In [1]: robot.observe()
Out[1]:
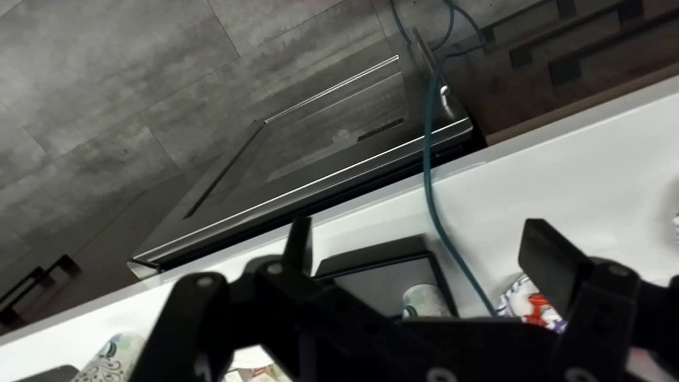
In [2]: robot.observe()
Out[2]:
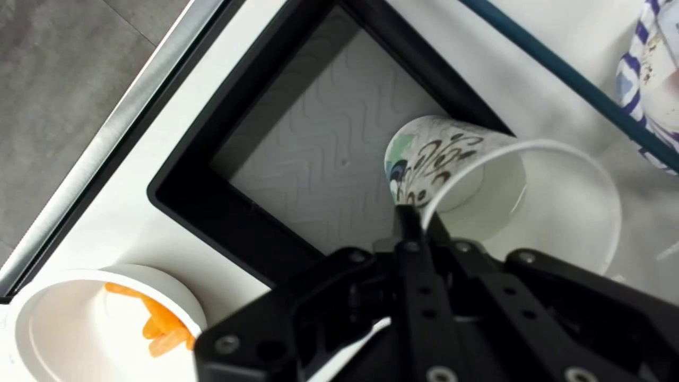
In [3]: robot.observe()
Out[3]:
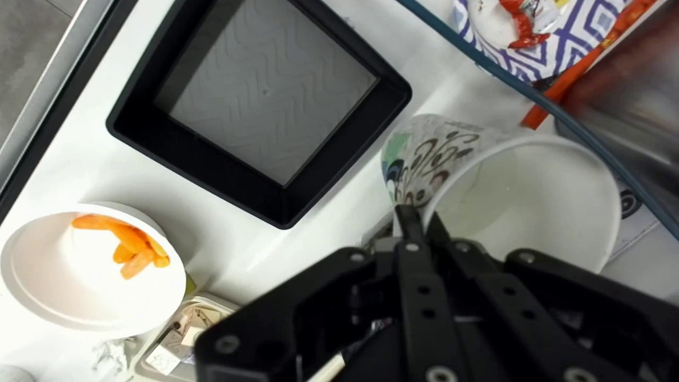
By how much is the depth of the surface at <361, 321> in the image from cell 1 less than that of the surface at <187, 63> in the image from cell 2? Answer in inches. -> 7.7 inches
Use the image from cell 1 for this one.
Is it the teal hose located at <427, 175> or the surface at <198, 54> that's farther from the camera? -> the surface at <198, 54>
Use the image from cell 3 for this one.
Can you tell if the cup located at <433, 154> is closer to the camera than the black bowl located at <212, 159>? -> yes
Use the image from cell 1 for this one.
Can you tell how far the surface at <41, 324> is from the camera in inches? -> 29.5 inches
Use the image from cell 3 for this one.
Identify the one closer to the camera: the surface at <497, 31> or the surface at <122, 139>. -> the surface at <122, 139>
